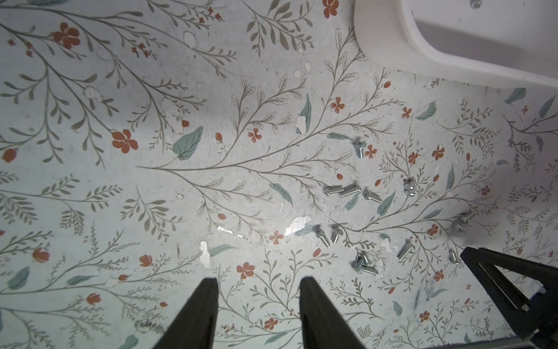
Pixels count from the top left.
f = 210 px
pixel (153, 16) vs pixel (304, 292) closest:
pixel (304, 292)
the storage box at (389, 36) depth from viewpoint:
155 millimeters
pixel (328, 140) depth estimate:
211 millimeters
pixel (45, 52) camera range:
132 millimeters
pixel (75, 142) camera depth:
149 millimeters
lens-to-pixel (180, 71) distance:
160 millimeters
